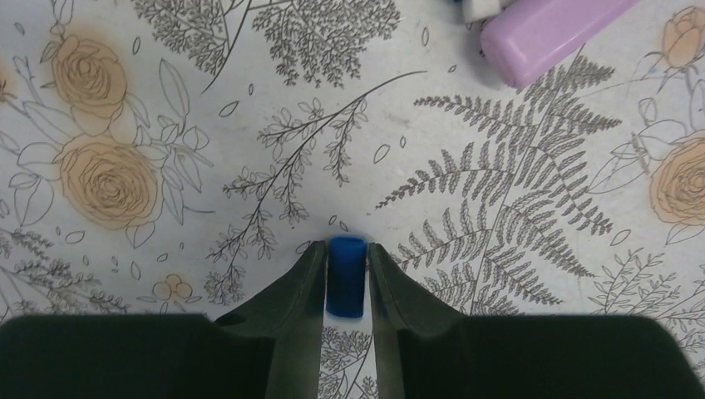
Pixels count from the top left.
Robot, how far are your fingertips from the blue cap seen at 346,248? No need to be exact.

About 1 cm straight-line.

